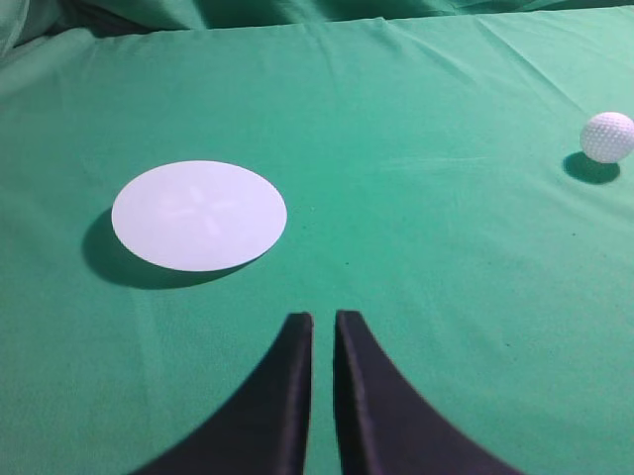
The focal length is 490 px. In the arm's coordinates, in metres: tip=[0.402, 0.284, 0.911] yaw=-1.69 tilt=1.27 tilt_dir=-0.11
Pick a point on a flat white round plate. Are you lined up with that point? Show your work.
Flat white round plate: at (198, 215)
Where the gripper would land, going straight down: below the image
Gap right in the image ≈ -0.088 m
Gap up in the image ≈ 0.194 m
Image right, in the arm's axes = (cos(yaw), sin(yaw)) = (cos(-1.69), sin(-1.69)) = (-0.119, -0.993)
Image up, in the arm's axes = (-sin(yaw), cos(yaw)) = (0.993, -0.119)
Move = gap right * image right + gap up * image up = -0.088 * (-0.119, -0.993) + 0.194 * (0.993, -0.119) = (0.203, 0.064) m
New position = tip + move = (0.402, 0.284) + (0.203, 0.064) = (0.605, 0.348) m
Distance to move = sqrt(0.203^2 + 0.064^2) = 0.213 m
Lined up (within 0.02 m)? 0.213 >= 0.02, so no
